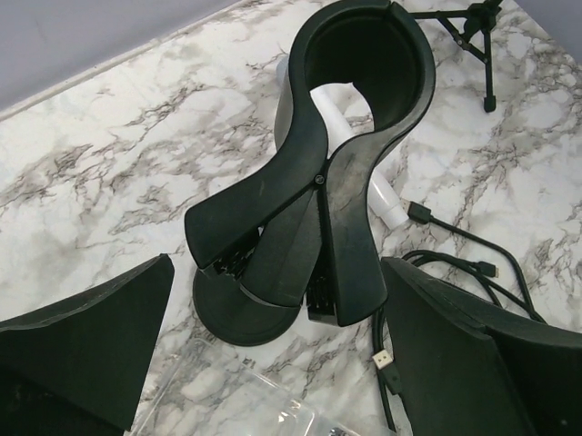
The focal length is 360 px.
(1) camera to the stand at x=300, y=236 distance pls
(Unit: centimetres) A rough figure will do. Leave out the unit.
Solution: 13
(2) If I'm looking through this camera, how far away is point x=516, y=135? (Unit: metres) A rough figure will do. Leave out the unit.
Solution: 0.50
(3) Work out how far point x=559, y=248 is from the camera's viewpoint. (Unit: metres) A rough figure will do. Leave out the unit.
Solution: 0.45
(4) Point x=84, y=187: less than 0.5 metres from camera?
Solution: yes
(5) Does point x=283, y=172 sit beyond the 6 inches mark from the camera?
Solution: no
